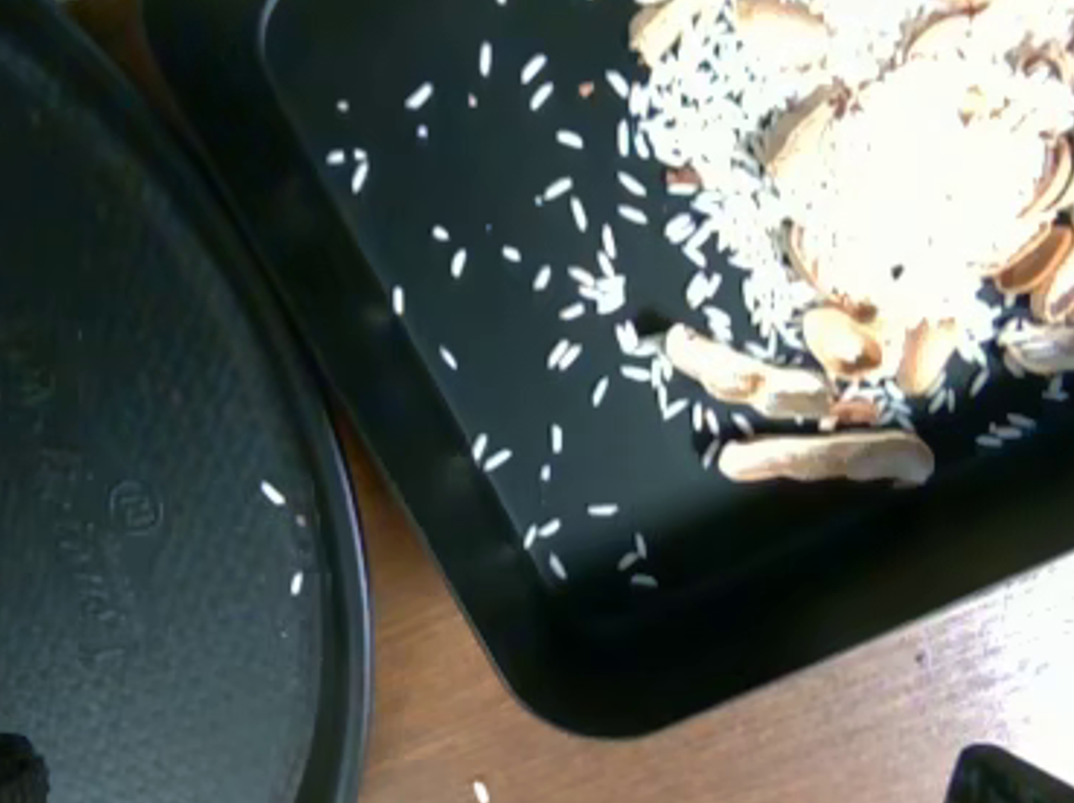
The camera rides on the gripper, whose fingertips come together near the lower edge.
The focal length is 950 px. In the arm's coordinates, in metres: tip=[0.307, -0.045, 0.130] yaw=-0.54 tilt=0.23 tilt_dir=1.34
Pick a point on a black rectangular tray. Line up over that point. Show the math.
Black rectangular tray: pixel (312, 13)
Going straight down, the gripper lands at: (534, 474)
Error right in the image: about -0.050 m
Error up in the image: about 0.104 m
Image right, in the arm's axes = (cos(yaw), sin(yaw)) = (cos(-0.54), sin(-0.54)) = (0.858, -0.514)
Image up, in the arm's axes = (-sin(yaw), cos(yaw)) = (0.514, 0.858)
Move = error right * image right + error up * image up = -0.050 * (0.858, -0.514) + 0.104 * (0.514, 0.858) = (0.011, 0.115) m
Target = tip + move = (0.307, -0.045) + (0.011, 0.115) = (0.318, 0.070) m
Length of the move = sqrt(0.011^2 + 0.115^2) = 0.116 m
Already lined up (within 0.02 m)? 0.116 >= 0.02, so no
